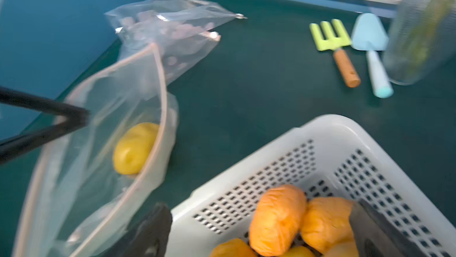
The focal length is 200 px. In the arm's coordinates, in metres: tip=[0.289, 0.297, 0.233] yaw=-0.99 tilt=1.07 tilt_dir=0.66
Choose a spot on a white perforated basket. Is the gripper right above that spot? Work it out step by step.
White perforated basket: at (335, 123)
Going straight down, the gripper lands at: (276, 235)
Offset right in the picture ≈ 0.080 m
Offset up in the picture ≈ 0.107 m
Picture right, in the arm's axes = (cos(yaw), sin(yaw)) = (cos(-0.99), sin(-0.99)) = (0.549, -0.836)
Picture up, in the arm's axes = (-sin(yaw), cos(yaw)) = (0.836, 0.549)
Move = offset right · picture right + offset up · picture up = 0.080 · (0.549, -0.836) + 0.107 · (0.836, 0.549) = (0.133, -0.008) m
Goal = tip + move = (0.289, 0.297) + (0.133, -0.008) = (0.422, 0.289) m
Length of the move = √(0.133² + (-0.008)²) = 0.133 m
Lined up (within 0.02 m)? 0.133 ≥ 0.02, so no
